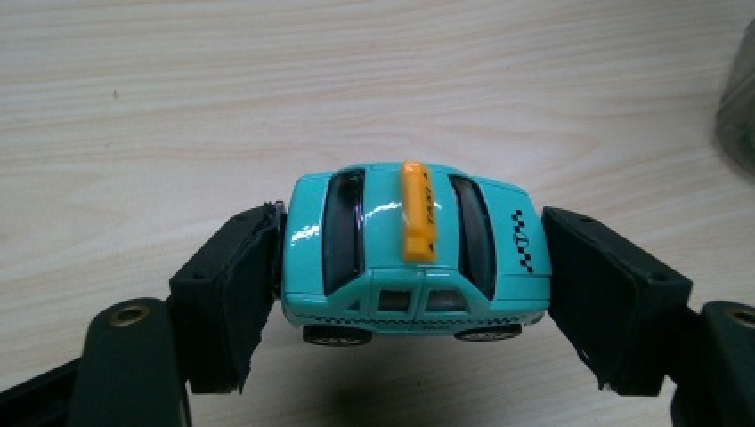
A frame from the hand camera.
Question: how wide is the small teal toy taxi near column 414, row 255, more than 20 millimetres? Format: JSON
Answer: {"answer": true}

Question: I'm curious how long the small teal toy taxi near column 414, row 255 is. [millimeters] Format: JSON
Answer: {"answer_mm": 57}

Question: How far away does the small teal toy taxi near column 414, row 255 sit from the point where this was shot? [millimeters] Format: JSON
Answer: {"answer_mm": 70}

